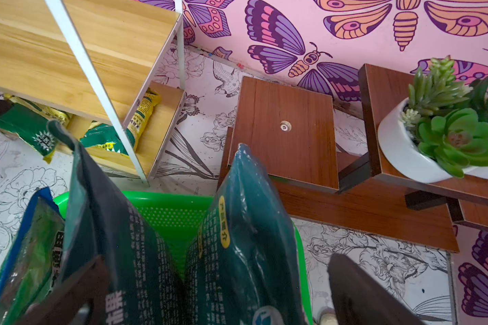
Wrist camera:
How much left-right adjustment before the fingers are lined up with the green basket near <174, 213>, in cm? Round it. left by 7
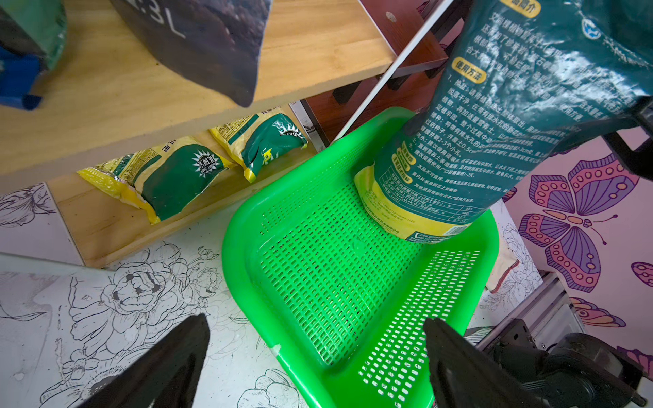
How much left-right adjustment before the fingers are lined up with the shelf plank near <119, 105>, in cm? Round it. left by 9
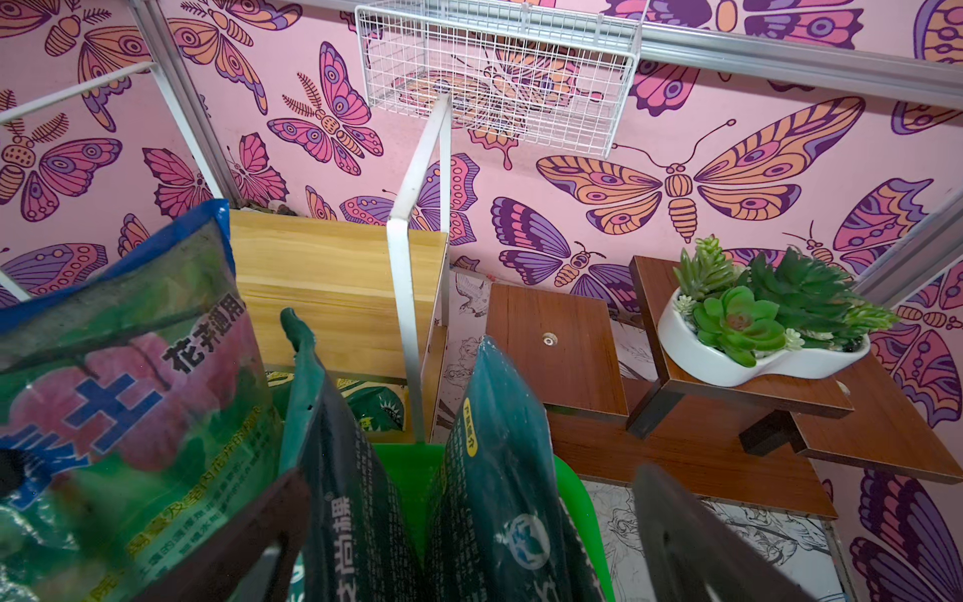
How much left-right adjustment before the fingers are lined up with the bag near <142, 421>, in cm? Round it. left by 14
